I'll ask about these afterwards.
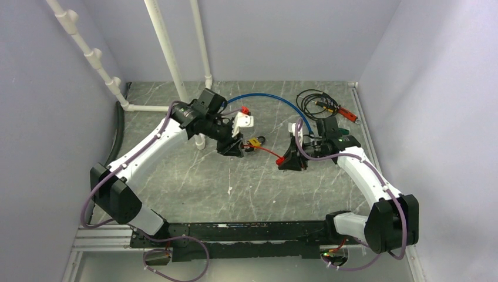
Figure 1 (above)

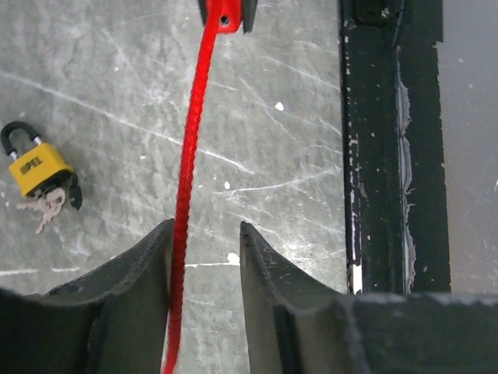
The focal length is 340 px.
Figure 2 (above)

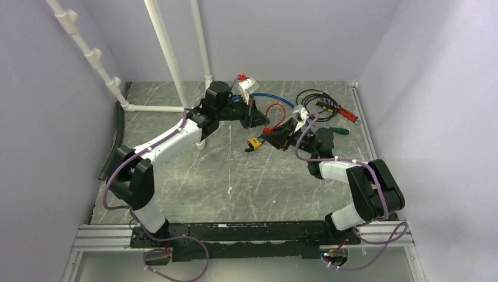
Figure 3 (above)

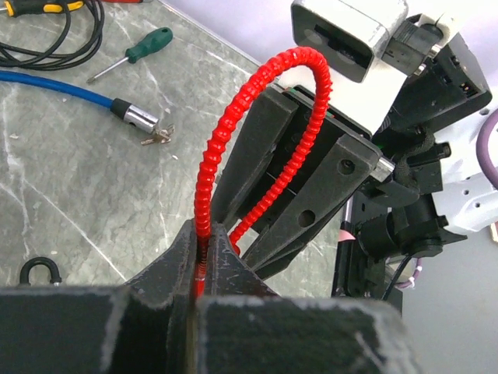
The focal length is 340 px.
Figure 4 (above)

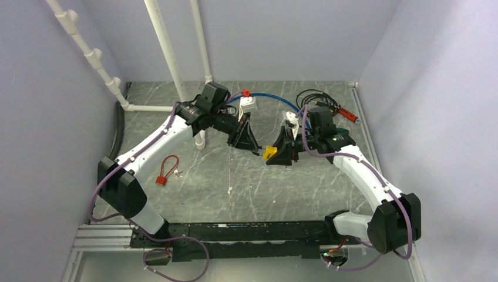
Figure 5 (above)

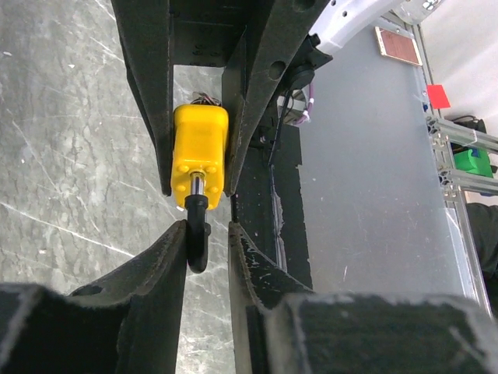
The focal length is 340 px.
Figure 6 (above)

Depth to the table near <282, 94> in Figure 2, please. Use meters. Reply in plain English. The camera is 0.384 m from the table near <282, 94> in Figure 2.
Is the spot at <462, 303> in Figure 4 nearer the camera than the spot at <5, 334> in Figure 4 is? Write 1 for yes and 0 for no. 0
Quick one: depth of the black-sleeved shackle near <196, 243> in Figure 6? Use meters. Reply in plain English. Depth: 0.142 m.
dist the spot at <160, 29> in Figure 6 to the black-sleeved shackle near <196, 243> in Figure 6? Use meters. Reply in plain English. Best guess: 0.087 m.
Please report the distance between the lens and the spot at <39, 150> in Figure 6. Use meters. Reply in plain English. It's about 0.350 m away.
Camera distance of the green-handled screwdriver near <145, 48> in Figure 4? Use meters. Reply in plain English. Looks like 0.476 m.
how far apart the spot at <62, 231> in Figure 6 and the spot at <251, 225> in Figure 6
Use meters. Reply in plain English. About 0.238 m.
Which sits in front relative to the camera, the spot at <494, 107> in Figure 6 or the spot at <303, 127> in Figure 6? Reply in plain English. Closer: the spot at <303, 127> in Figure 6
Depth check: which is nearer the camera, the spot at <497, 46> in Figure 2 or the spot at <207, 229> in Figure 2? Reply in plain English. The spot at <207, 229> in Figure 2 sits closer.
